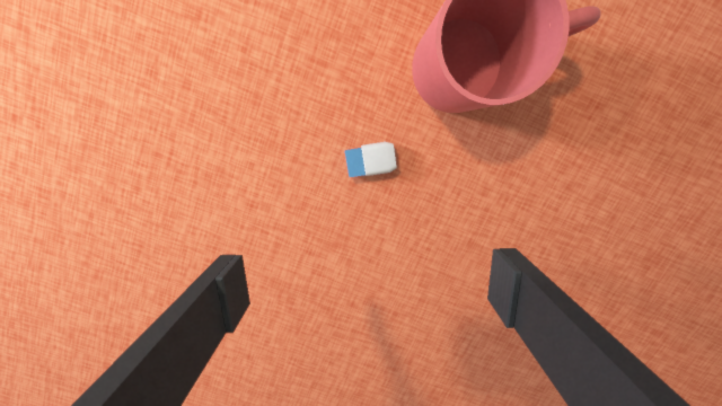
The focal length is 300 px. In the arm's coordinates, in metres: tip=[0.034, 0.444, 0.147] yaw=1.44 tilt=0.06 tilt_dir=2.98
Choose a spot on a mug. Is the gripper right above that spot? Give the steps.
Mug: at (493, 50)
Spot straight below the gripper: (364, 190)
Gap right in the image ≈ 0.105 m
Gap up in the image ≈ 0.110 m
Image right, in the arm's axes = (cos(yaw), sin(yaw)) = (cos(1.44), sin(1.44)) = (0.130, 0.991)
Image up, in the arm's axes = (-sin(yaw), cos(yaw)) = (-0.991, 0.130)
Move = gap right × image right + gap up × image up = 0.105 × (0.130, 0.991) + 0.110 × (-0.991, 0.130) = (-0.095, 0.118) m
Target = tip + move = (0.034, 0.444) + (-0.095, 0.118) = (-0.061, 0.562) m
Distance to move = √((-0.095)² + 0.118²) = 0.151 m
Lined up (within 0.02 m)? 0.151 ≥ 0.02, so no
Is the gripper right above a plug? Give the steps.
Plug: at (370, 159)
Spot straight below the gripper: (364, 190)
Gap right in the image ≈ 0.005 m
Gap up in the image ≈ 0.028 m
Image right, in the arm's axes = (cos(yaw), sin(yaw)) = (cos(1.44), sin(1.44)) = (0.130, 0.991)
Image up, in the arm's axes = (-sin(yaw), cos(yaw)) = (-0.991, 0.130)
Move = gap right × image right + gap up × image up = 0.005 × (0.130, 0.991) + 0.028 × (-0.991, 0.130) = (-0.027, 0.009) m
Target = tip + move = (0.034, 0.444) + (-0.027, 0.009) = (0.007, 0.453) m
Distance to move = √((-0.027)² + 0.009²) = 0.028 m
Lined up (within 0.02 m)? 0.028 ≥ 0.02, so no
